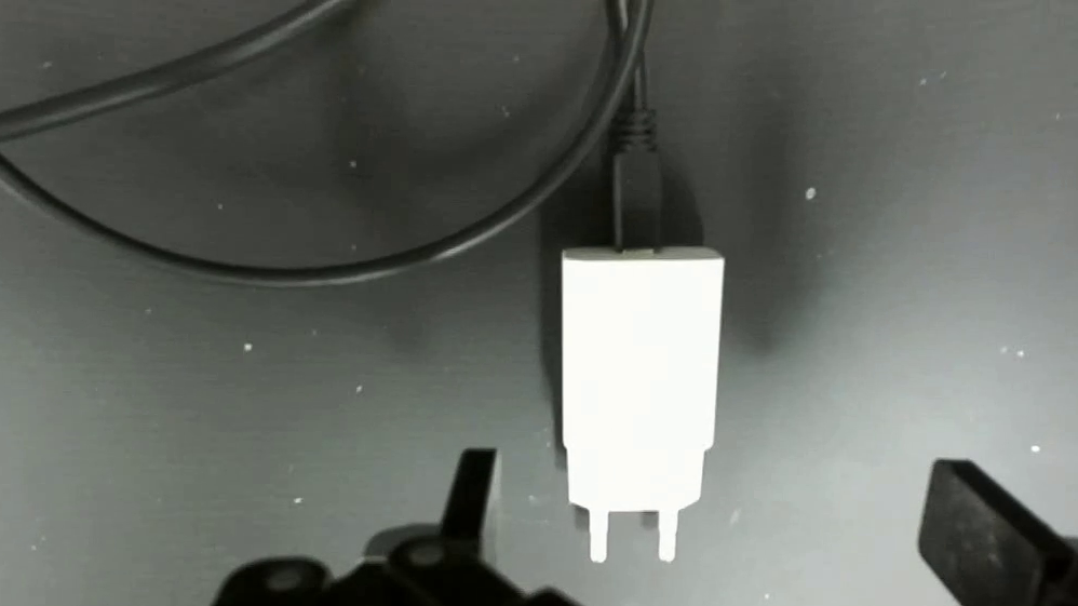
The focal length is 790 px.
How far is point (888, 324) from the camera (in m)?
0.212
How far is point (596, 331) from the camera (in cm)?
19.0
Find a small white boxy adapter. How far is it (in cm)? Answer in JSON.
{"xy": [643, 295], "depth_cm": 18.8}
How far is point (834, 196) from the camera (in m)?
0.201
